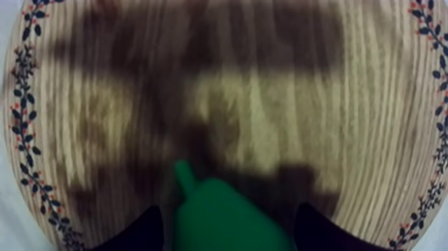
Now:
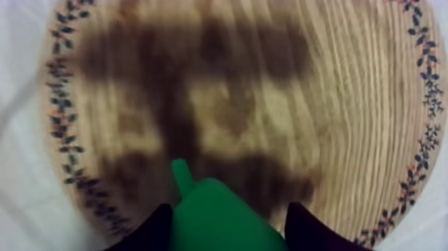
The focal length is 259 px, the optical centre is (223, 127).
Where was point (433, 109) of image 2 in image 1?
[442, 165]
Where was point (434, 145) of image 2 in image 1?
[434, 204]
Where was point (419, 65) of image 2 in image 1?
[437, 114]
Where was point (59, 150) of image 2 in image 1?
[18, 147]
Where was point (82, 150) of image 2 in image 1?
[39, 152]
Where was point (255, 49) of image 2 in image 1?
[250, 68]
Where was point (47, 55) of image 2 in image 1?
[17, 40]
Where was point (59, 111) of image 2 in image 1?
[20, 105]
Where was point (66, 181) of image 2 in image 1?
[23, 182]
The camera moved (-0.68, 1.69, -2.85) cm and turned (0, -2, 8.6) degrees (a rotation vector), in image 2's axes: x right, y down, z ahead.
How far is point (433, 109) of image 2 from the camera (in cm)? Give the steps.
Match in image 1: (442, 165)
Lens distortion: too large to triangulate
Depth by eye ≈ 15.4 cm
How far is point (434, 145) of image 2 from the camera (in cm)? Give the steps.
Match in image 1: (434, 204)
Lens distortion: too large to triangulate
Depth by eye ≈ 15.9 cm
